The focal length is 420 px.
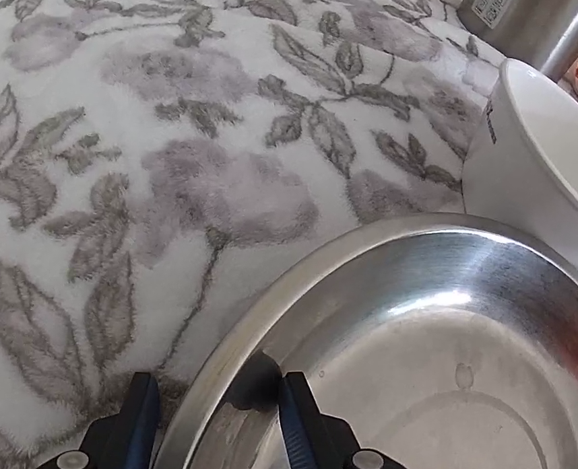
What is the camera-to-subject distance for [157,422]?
0.10 metres

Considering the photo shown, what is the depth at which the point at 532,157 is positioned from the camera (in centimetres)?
14.1

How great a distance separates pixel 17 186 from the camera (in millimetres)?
138

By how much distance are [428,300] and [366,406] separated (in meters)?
0.05

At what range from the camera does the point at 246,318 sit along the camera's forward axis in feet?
0.34

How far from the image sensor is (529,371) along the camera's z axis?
0.16 m

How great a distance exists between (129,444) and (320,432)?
1.69 inches

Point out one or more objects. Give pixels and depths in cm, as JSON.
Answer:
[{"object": "floral tablecloth", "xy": [13, 151], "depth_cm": 14.5}, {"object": "round steel dish", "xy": [451, 388], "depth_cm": 14.4}, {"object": "plain white bowl", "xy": [553, 166], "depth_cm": 13.5}]

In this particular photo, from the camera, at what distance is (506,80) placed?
16.2cm

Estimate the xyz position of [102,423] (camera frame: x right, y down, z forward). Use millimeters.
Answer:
(-42, 43, 81)

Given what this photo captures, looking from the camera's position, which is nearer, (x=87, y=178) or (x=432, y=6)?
(x=87, y=178)

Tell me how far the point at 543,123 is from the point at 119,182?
23.2 cm

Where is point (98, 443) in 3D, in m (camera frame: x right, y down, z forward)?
(-0.040, 0.045, 0.073)

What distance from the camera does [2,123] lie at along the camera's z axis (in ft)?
0.49

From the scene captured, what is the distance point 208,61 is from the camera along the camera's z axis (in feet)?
0.66

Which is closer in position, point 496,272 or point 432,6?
point 496,272

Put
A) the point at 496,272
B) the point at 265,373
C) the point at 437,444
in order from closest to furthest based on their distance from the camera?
the point at 265,373
the point at 437,444
the point at 496,272

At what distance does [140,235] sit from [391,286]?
9.1 centimetres
